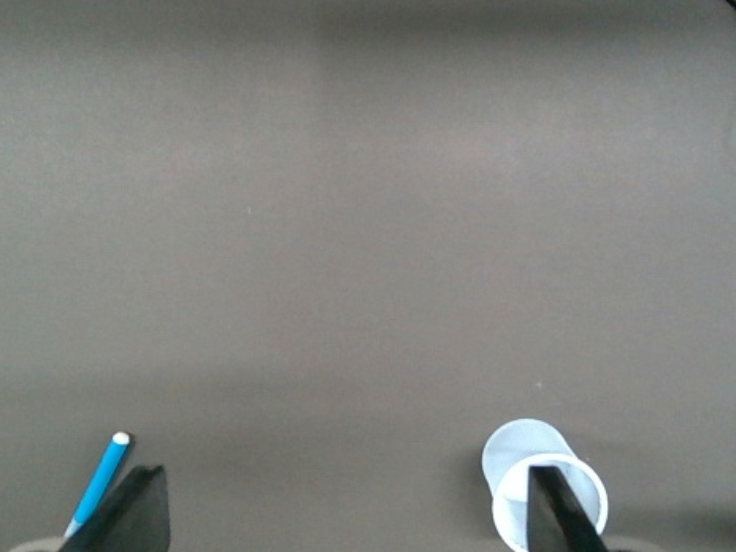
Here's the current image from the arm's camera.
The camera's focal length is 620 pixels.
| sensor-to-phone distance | phone not visible |
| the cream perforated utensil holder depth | not in view |
| pale blue cup (x, y) | (513,462) |
| depth of point (465,72) | 53.7 cm |
| point (601,432) camera depth | 56.8 cm |
